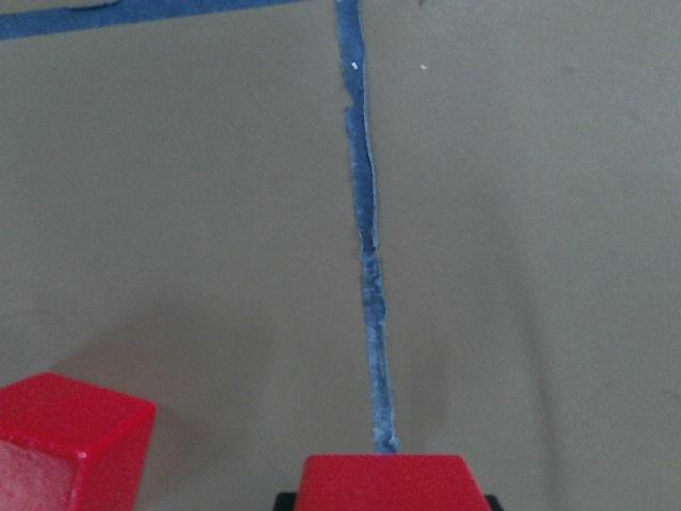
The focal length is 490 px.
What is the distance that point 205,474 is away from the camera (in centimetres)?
19.5

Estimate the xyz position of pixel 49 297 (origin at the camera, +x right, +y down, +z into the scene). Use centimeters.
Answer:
(-11.8, 1.8, 19.8)

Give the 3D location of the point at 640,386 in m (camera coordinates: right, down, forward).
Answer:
(0.112, 0.050, 0.185)

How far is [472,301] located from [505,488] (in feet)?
0.24

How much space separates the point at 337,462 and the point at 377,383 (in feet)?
0.17

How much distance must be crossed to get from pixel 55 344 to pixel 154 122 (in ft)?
0.32

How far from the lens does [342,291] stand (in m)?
0.19

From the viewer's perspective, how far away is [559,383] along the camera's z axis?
0.612 feet

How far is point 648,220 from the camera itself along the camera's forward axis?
7.24 inches

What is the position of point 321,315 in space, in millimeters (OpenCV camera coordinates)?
(-8, 24, 191)

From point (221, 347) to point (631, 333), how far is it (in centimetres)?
15.7

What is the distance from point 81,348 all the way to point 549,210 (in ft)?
0.63

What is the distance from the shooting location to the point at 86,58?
7.70 inches

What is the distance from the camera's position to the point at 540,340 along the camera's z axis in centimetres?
18.7

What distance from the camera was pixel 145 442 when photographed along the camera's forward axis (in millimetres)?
189

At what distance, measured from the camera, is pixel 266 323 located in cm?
19.3

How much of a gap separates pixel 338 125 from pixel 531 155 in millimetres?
74

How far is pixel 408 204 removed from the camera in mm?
189
